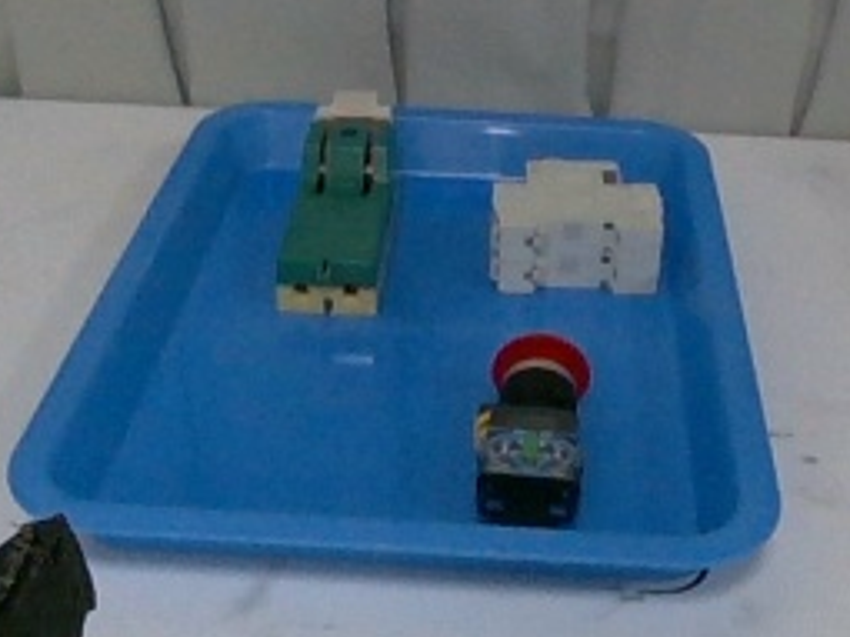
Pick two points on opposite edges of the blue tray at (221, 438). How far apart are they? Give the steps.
True size: about 26.1 cm
Edge pixels: (94, 309), (752, 364)
Size in the image = sqrt((752 - 94)^2 + (364 - 309)^2) = 660 px
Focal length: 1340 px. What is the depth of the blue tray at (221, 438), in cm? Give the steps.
Distance = focal length * true size / size in the image = 1340 * 26.1 / 660 = 53.0 cm
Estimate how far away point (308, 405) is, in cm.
53.7
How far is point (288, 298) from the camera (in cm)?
58.2
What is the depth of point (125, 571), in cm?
46.0
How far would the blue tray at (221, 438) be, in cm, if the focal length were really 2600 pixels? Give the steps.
Distance = focal length * true size / size in the image = 2600 * 26.1 / 660 = 102.8 cm
